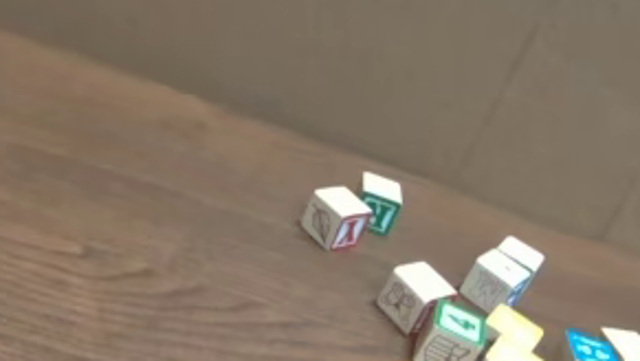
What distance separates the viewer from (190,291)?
1.270 ft

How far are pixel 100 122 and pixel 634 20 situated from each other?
42.6 centimetres

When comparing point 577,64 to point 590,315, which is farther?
point 577,64

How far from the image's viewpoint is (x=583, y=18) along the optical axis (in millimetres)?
588

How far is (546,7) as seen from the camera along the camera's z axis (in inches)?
23.07

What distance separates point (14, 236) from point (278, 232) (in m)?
0.168

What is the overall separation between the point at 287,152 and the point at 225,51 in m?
0.113

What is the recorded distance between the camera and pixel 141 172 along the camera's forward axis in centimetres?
47.8

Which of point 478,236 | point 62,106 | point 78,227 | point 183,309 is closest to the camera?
point 183,309

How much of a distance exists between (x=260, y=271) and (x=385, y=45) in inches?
10.37

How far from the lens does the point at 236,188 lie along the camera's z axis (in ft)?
1.662

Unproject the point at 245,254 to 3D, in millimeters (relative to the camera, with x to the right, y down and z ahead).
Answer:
(-47, 46, 439)

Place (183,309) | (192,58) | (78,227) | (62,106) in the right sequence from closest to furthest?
(183,309), (78,227), (62,106), (192,58)

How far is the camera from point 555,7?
585mm

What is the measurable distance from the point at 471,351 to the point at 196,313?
0.496 feet

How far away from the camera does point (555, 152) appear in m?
0.638

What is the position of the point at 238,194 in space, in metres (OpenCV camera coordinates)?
(-0.057, 0.010, 0.499)

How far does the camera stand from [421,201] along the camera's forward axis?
0.598 metres

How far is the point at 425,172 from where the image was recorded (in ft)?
2.150

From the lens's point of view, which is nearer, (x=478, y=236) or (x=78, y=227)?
(x=78, y=227)

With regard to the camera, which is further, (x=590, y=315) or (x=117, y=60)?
(x=117, y=60)

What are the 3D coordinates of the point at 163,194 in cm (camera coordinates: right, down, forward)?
(-10.2, 1.0, 46.4)

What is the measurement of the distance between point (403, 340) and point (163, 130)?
0.806 ft
